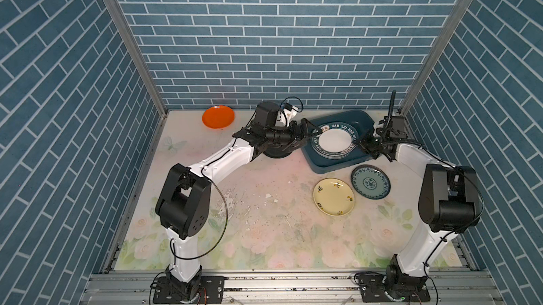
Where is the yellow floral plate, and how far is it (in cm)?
(332, 197), 95.4 cm
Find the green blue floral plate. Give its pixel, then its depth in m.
(372, 182), 0.990 m
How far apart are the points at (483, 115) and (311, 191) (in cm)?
61.2
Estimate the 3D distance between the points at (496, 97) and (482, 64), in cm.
12.6
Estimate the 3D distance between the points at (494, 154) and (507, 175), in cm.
7.4
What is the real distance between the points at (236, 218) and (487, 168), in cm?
83.0
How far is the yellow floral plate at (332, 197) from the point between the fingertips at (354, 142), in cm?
23.4
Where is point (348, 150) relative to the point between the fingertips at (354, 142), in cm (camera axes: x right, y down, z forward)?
-3.1, 3.2, -2.6
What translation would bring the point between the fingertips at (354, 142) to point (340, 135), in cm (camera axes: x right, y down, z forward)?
-2.9, -2.6, 9.2
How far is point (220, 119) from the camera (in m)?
1.202
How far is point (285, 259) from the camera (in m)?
0.809
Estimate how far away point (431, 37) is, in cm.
99.6
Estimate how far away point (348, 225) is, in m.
0.886
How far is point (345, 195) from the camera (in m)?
0.949
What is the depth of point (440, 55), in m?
1.017
